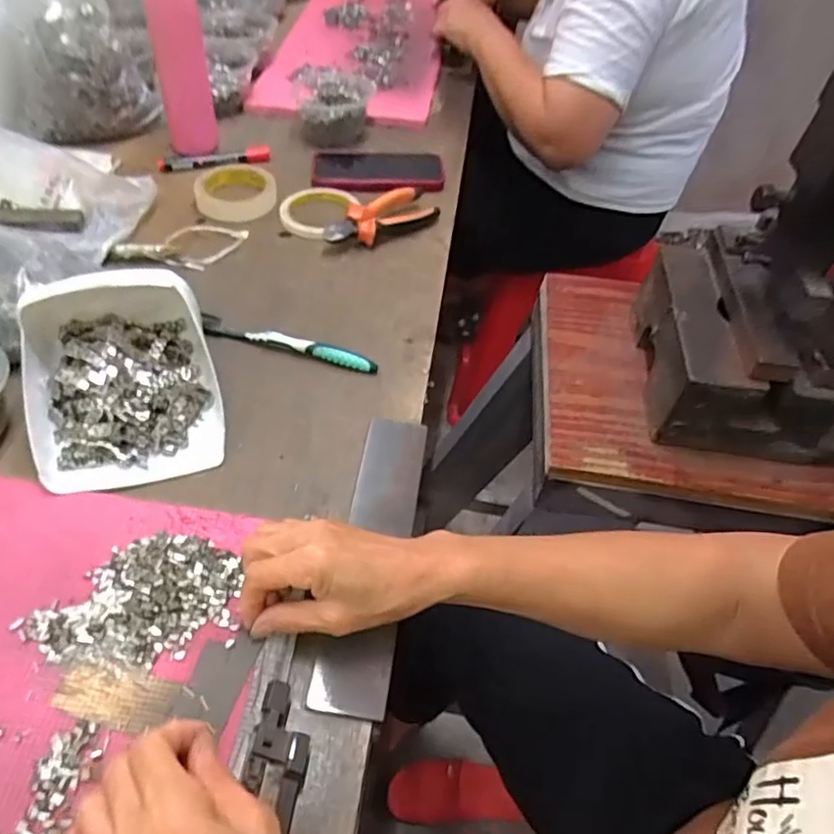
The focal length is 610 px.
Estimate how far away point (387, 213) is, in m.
0.684
